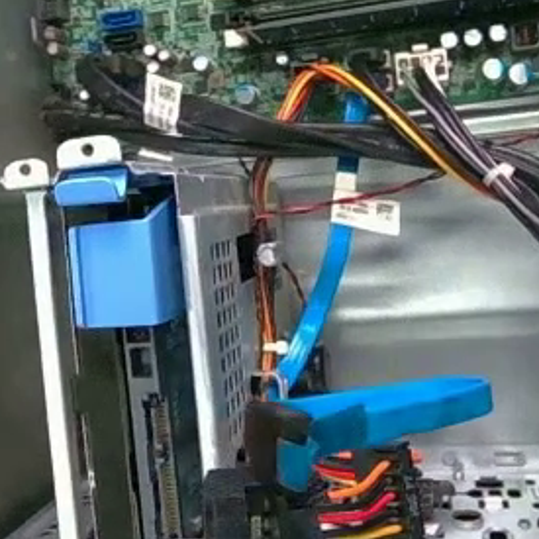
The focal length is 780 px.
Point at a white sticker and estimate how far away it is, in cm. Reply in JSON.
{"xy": [163, 91], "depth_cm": 26.1}
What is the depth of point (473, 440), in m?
0.326
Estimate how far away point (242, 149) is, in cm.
27.1
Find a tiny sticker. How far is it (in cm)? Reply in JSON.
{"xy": [377, 216], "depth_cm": 27.4}
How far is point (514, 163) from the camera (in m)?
0.253
